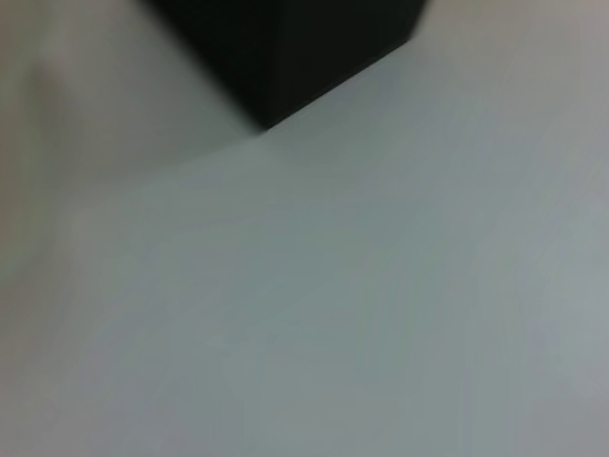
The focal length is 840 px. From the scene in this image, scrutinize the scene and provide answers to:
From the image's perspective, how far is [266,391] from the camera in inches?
9.56

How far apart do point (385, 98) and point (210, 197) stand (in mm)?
71

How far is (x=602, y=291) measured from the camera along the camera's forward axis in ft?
0.896

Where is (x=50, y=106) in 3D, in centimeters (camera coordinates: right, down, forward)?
(-8.1, -3.9, 26.8)

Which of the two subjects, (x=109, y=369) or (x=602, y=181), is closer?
(x=109, y=369)

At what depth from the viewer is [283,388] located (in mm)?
244

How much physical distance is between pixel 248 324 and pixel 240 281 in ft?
0.045

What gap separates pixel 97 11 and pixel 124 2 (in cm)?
1.0

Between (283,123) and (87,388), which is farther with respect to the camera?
(283,123)

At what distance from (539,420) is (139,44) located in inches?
6.88

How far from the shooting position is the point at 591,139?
0.295 meters

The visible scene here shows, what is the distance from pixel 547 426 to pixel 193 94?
152mm

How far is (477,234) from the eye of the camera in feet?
0.898

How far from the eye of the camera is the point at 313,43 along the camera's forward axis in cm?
24.9

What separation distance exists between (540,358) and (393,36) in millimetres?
116

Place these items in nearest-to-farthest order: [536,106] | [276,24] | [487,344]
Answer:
1. [276,24]
2. [487,344]
3. [536,106]

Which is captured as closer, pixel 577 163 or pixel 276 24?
pixel 276 24

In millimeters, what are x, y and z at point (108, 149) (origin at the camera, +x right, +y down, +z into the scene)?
(-62, -25, 265)

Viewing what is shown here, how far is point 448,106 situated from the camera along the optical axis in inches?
11.49

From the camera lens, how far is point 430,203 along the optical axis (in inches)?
10.86

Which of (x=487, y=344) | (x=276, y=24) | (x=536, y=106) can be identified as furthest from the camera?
(x=536, y=106)

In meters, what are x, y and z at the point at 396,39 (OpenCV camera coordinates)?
(0.031, -0.064, 0.291)

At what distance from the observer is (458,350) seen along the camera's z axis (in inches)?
10.13
